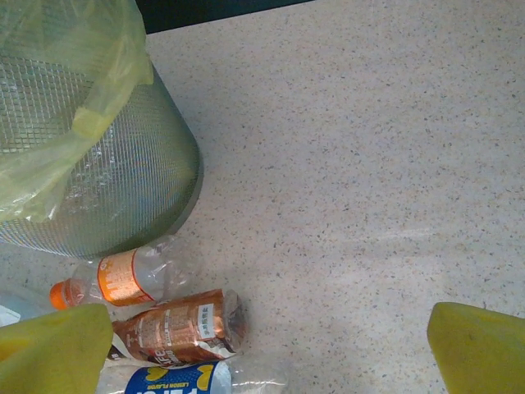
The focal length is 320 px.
Input: The crushed copper bottle: nearer than 30 cm to the end effector's fingertips? Reply YES or NO.
Output: YES.
